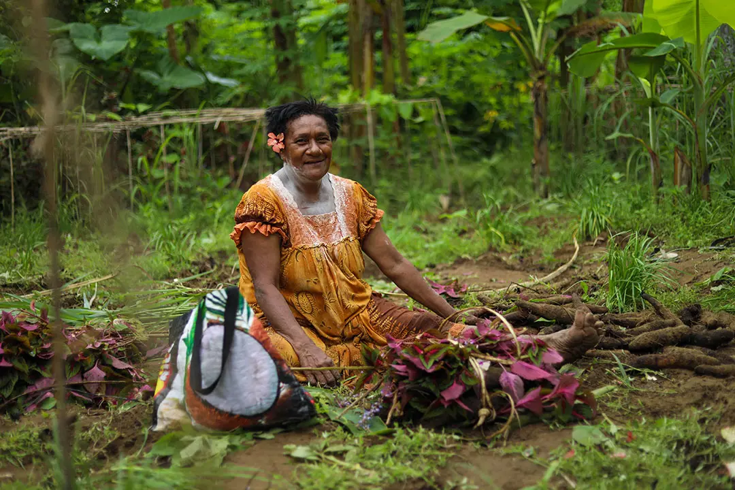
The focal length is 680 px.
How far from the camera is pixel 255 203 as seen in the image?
3.07 m

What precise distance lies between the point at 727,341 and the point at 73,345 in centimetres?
282

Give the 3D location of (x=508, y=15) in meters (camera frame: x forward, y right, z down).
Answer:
(7.48, 1.56, -2.53)

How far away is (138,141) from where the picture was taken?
292 inches

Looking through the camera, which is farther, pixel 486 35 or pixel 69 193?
pixel 486 35

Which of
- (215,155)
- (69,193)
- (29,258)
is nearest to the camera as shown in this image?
(29,258)

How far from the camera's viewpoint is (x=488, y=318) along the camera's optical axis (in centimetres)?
340

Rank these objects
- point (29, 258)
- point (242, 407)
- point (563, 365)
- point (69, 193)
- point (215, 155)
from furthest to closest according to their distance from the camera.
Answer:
point (215, 155), point (69, 193), point (29, 258), point (563, 365), point (242, 407)

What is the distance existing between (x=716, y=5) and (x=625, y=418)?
273 centimetres

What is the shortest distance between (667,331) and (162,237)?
12.1ft

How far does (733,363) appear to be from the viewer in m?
2.74

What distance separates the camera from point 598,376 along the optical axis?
2.84 m

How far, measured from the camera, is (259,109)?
22.7ft

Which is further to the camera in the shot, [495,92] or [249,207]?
[495,92]

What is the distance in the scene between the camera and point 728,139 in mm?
5047

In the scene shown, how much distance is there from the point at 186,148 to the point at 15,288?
242cm

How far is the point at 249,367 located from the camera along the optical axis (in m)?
2.40

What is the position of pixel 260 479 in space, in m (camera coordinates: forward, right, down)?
(2.12, -0.33, 0.73)

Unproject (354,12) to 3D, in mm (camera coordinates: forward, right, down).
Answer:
(7750, -144, -2660)

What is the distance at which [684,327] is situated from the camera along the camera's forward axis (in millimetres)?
2975

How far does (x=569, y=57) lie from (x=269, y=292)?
3203 mm

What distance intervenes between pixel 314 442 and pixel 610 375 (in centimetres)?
131

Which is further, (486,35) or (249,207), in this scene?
(486,35)
